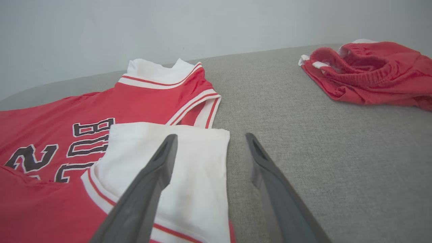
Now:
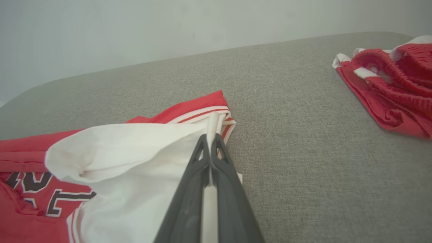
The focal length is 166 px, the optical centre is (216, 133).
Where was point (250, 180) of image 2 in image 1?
[239, 136]
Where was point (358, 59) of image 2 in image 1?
[315, 55]
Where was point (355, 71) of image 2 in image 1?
[313, 63]
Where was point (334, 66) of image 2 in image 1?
[299, 64]
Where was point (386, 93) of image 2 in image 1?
[335, 76]
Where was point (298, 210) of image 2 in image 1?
[274, 151]
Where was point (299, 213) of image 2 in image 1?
[275, 153]
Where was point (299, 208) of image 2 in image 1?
[275, 149]
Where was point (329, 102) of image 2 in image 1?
[296, 86]
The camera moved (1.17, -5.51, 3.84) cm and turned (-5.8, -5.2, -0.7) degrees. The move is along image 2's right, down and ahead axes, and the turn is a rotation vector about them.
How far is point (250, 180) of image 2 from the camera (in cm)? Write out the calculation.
Same point in image 1: (239, 136)
Lens distortion: small
Without the rotation = (239, 136) rotated by (5.8, 5.2, 0.7) degrees = (255, 119)
Parallax in y = 119 − 180 = -61 px
Pixels from centre = 119 − 133 = -14 px
Depth = (focal length × move down − pixels from centre × move ahead) / parallax = (166 × (-5.51) − (-14) × 3.84) / (-61) = (-914.66 − (-53.76)) / (-61) = -860.9 / (-61) = 14.1 cm
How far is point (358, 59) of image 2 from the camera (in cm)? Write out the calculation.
Same point in image 1: (315, 55)
Lens distortion: small
Without the rotation = (315, 55) rotated by (5.8, 5.2, 0.7) degrees = (344, 29)
Parallax in y = 29 − 59 = -30 px
Pixels from centre = 29 − 133 = -104 px
Depth = (focal length × move down − pixels from centre × move ahead) / parallax = (166 × (-5.51) − (-104) × 3.84) / (-30) = (-914.66 − (-399.36)) / (-30) = -515.3 / (-30) = 17.2 cm
